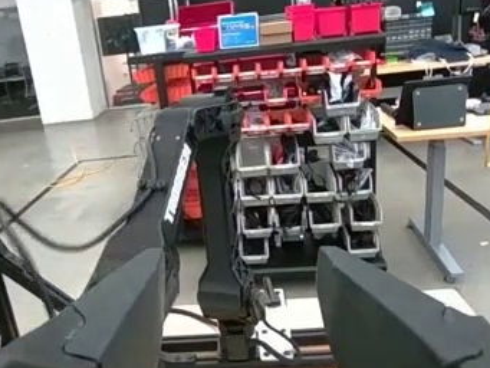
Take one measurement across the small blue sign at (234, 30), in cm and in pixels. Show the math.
Real size ≈ 18.2 cm
Endpoints: (219, 32), (258, 29)
Size in the image = √((258 − 219)² + (32 − 29)²) = 39 px
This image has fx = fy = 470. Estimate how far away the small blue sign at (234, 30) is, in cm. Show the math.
Depth = focal length × real size ÷ size in the image = 470 × 18.2 ÷ 39 = 219.3 cm
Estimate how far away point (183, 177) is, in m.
0.484
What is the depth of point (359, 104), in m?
2.167
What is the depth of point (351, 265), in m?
0.091
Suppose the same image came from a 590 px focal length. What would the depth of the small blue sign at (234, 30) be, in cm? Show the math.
Depth = focal length × real size ÷ size in the image = 590 × 18.2 ÷ 39 = 275.3 cm
